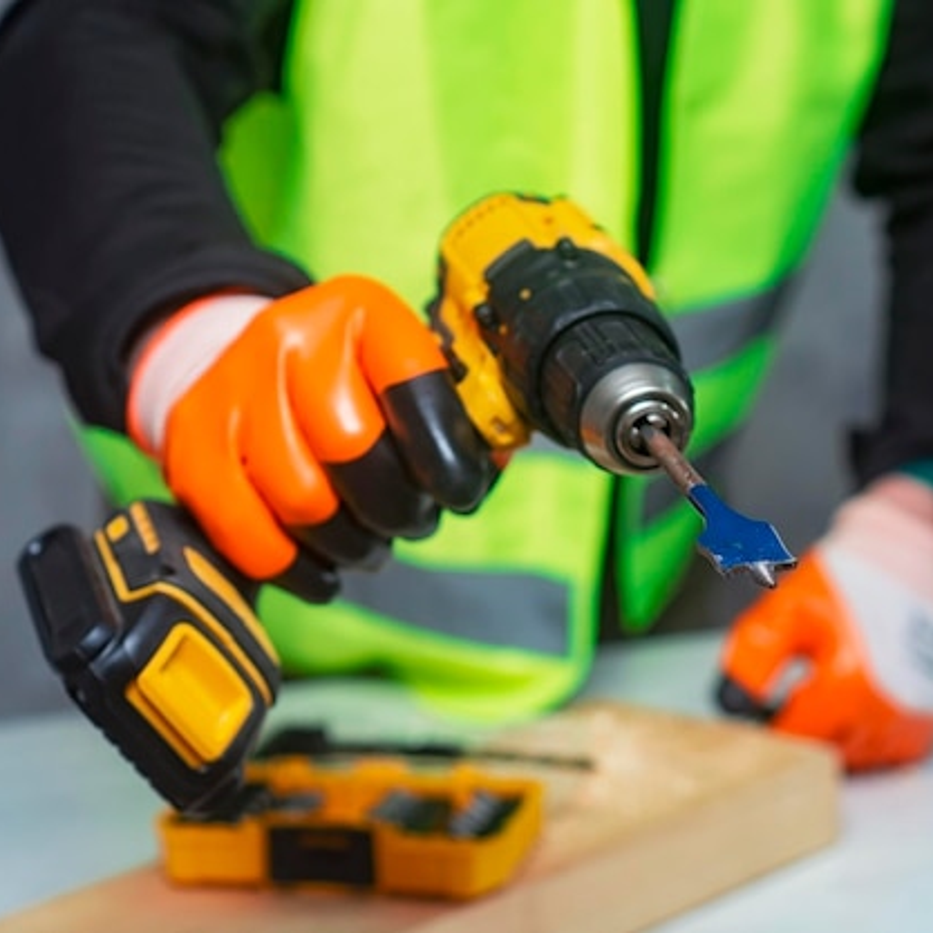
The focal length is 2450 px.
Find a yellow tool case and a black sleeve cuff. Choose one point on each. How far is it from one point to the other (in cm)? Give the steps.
Yellow tool case: pixel (361, 831), depth ~ 79.8 cm
Black sleeve cuff: pixel (144, 309), depth ~ 80.0 cm
Gap across the image ~ 18.4 cm
Depth gap = 80.0 - 79.8 = 0.2 cm
Total distance = sqrt(gap across the image**2 + depth gap**2) = sqrt(18.4**2 + 0.2**2) = 18.4 cm
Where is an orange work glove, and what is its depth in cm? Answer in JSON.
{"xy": [305, 428], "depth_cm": 73.0}
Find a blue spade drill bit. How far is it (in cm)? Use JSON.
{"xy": [721, 520], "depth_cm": 64.2}
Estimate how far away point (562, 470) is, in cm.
99.6
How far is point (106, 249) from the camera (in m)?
0.821
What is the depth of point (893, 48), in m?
1.082
